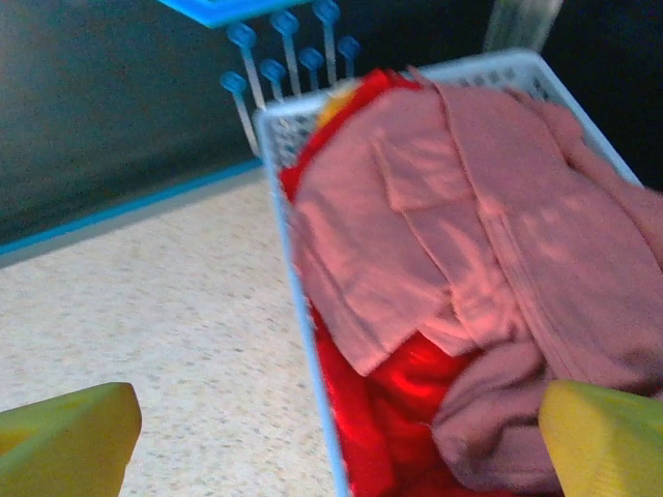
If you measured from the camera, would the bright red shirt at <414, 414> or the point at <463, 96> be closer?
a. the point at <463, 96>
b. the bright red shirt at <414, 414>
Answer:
b. the bright red shirt at <414, 414>
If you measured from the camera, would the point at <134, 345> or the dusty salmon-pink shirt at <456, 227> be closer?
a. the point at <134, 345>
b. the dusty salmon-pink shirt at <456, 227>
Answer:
b. the dusty salmon-pink shirt at <456, 227>
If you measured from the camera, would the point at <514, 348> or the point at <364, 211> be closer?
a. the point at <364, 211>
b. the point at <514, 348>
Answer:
b. the point at <514, 348>
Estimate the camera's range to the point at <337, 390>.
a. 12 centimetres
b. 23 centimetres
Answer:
b. 23 centimetres
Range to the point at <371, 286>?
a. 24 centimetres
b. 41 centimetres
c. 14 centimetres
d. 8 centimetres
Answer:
a. 24 centimetres
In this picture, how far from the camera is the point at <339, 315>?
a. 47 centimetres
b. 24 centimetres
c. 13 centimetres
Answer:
b. 24 centimetres
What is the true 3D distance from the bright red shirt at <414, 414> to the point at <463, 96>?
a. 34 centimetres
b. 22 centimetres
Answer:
b. 22 centimetres
